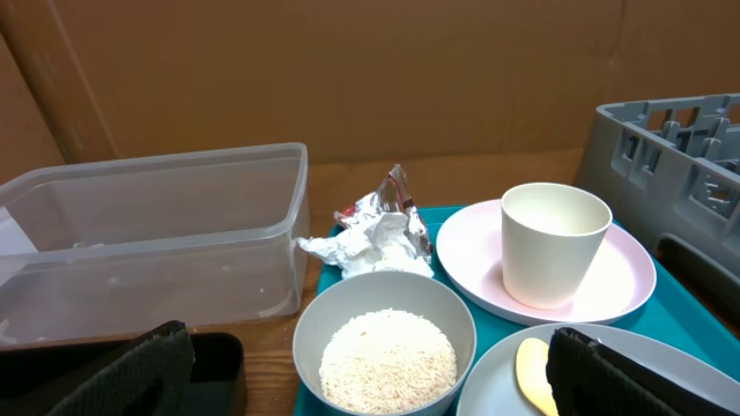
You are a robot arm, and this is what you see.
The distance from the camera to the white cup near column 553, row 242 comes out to 10.2 inches.
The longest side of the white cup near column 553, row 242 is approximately 4.1 inches.
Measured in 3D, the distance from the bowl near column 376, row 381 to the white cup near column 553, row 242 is 6.1 inches.
